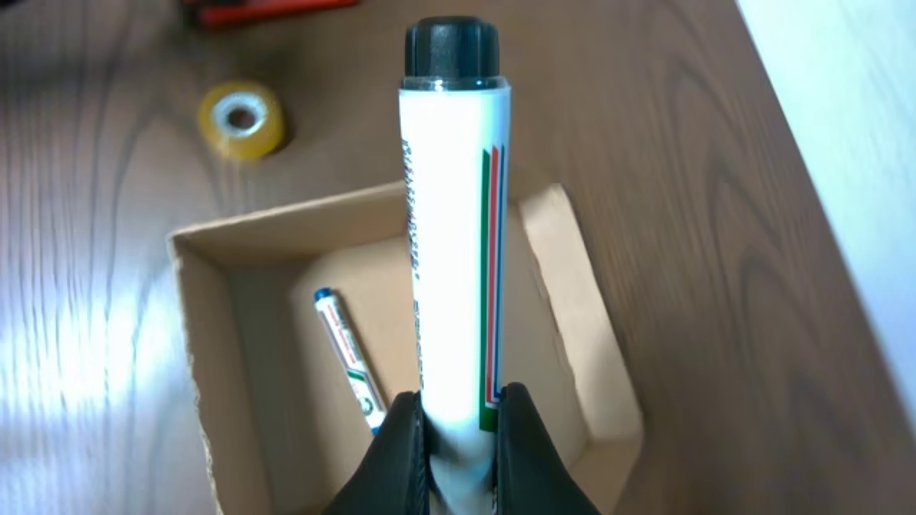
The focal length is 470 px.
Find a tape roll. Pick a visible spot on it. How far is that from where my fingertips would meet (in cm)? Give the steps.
Where the fingertips would meet: at (452, 426), depth: about 9.5 cm
Tape roll: at (239, 116), depth: about 34.3 cm
Ahead = object depth - fingertip depth = 34.3 - 9.5 = 24.8 cm
Right of the fingertips: about -15.9 cm
Down from the fingertips: about -13.8 cm
Straight-line distance = sqrt(ahead^2 + right^2 + down^2) = sqrt(24.8^2 + (-15.9)^2 + (-13.8)^2) = 32.5 cm
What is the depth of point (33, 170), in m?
0.321
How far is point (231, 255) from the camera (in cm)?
29.0
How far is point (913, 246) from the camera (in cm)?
36.4
